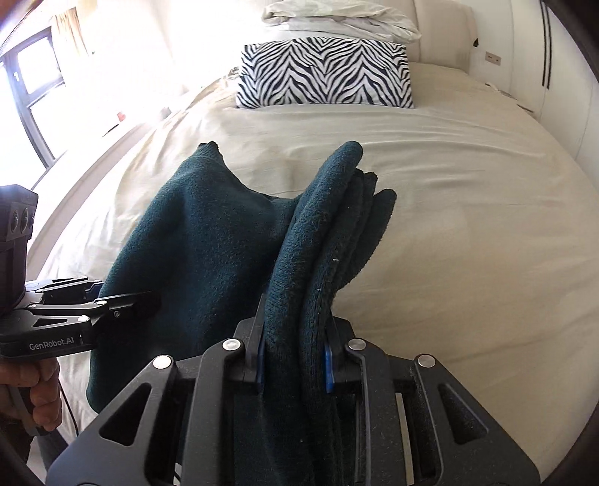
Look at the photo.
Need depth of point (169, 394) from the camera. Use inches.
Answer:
2.0
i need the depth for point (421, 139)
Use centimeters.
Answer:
42.3
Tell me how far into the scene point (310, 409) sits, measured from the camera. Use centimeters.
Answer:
7.2
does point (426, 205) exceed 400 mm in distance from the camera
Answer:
nope
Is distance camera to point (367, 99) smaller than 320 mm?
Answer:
nope
